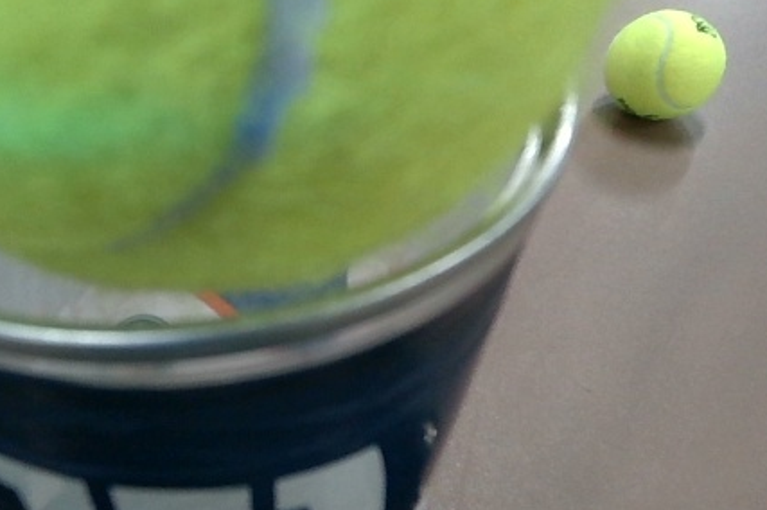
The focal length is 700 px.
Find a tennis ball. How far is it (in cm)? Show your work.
Location: (665, 63)
Opposite edges: (665, 9), (665, 117)
Size in the image = 117 − 9 = 108 px
Physical size ≈ 6.5 cm
Distance = focal length × physical size ÷ size in the image = 700 × 6.5 ÷ 108 = 42.1 cm
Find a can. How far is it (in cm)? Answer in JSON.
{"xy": [198, 473], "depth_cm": 6.0}
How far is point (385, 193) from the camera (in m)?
0.063
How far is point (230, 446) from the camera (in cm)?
5.8
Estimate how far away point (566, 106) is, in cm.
7.9
